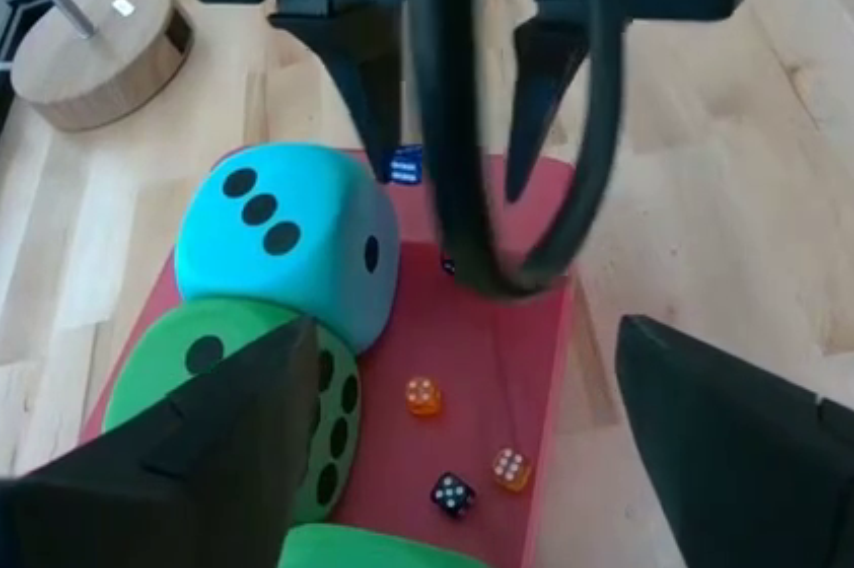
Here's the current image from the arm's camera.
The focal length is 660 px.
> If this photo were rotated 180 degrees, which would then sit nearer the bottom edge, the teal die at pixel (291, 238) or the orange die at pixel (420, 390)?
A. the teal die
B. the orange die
A
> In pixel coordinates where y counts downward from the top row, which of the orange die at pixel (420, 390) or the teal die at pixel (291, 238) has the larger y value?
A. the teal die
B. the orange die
B
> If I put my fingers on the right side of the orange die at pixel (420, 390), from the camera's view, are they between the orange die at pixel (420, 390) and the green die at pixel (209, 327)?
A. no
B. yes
A
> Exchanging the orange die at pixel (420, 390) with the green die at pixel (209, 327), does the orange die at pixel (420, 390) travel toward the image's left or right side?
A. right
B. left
B
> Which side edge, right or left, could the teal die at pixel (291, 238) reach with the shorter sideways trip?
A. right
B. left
B
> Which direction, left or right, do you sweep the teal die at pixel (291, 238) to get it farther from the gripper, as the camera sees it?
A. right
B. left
B
